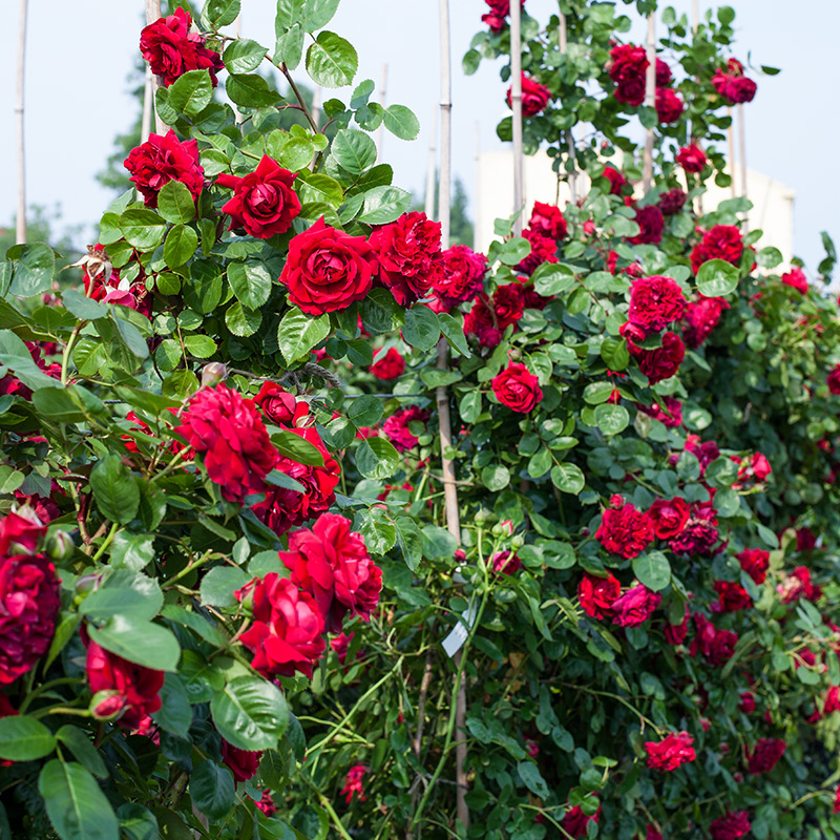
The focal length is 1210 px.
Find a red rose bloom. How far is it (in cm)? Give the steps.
Location: (334, 569)
Opposite edges: (308, 528), (364, 621)
Size in the image = √((364 − 308)² + (621 − 528)²) = 109 px
Actual size ≈ 8.8 cm
Distance from the camera = focal length × actual size / size in the image = 1210 × 8.8 / 109 = 97.7 cm
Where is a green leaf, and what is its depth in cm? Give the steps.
Location: (250, 713)
Opposite edges: (217, 693), (282, 733)
Size in the image = √((282 − 217)² + (733 − 693)²) = 76 px
Actual size ≈ 5.7 cm
Distance from the camera = focal length × actual size / size in the image = 1210 × 5.7 / 76 = 90.8 cm
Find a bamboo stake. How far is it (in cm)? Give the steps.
Location: (650, 104)
Opposite edges: (646, 194), (652, 14)
Size in the image = √((652 − 646)² + (194 − 14)²) = 180 px
Actual size ≈ 39.3 cm
Distance from the camera = focal length × actual size / size in the image = 1210 × 39.3 / 180 = 264.2 cm
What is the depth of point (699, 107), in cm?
268.8
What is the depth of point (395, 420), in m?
2.006
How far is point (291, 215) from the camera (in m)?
1.211
